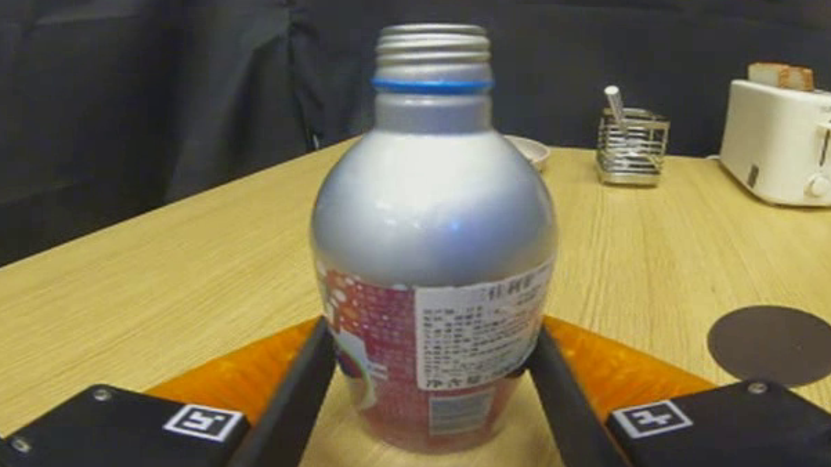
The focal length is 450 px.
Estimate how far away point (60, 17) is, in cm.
58.0
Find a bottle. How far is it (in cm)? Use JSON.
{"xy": [432, 248], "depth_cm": 10.2}
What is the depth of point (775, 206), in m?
0.403
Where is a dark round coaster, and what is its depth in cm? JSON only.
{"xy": [776, 346], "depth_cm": 18.5}
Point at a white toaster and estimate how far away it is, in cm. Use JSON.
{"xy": [791, 141], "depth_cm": 37.2}
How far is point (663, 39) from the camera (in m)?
0.677
